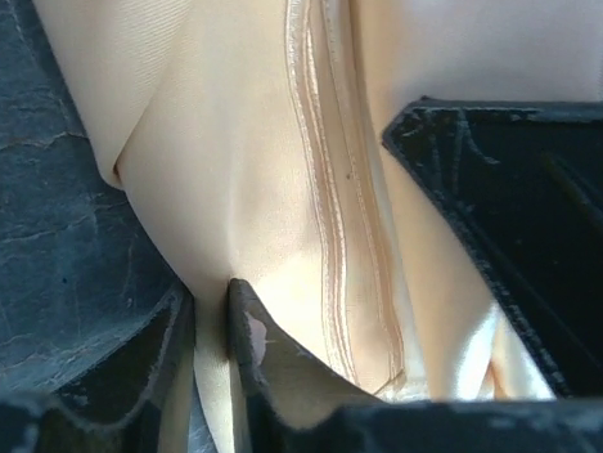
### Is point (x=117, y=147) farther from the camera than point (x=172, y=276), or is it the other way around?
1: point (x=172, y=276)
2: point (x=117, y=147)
1

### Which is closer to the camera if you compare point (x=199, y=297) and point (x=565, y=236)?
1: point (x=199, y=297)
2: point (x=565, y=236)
2

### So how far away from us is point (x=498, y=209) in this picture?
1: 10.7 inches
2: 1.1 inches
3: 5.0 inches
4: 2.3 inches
3

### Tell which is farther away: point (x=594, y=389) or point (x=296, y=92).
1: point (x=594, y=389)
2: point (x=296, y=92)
2

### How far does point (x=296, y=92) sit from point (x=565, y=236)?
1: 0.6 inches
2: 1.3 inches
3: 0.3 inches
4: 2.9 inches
4

